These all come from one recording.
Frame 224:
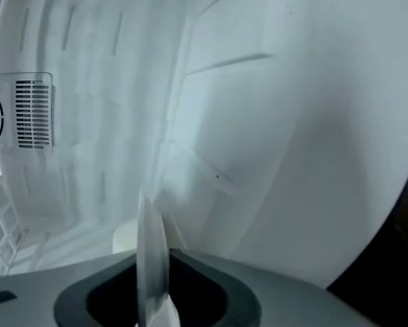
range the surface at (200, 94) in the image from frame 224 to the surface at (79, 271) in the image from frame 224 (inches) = 5.6
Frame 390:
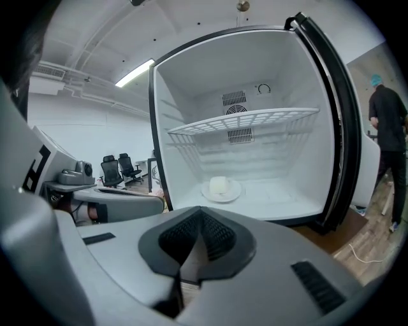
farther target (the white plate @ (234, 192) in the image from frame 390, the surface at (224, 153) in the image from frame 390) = surface at (224, 153) in the image from frame 390
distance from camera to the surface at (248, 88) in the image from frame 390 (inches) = 11.7
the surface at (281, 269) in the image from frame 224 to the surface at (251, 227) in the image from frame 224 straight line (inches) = 1.1
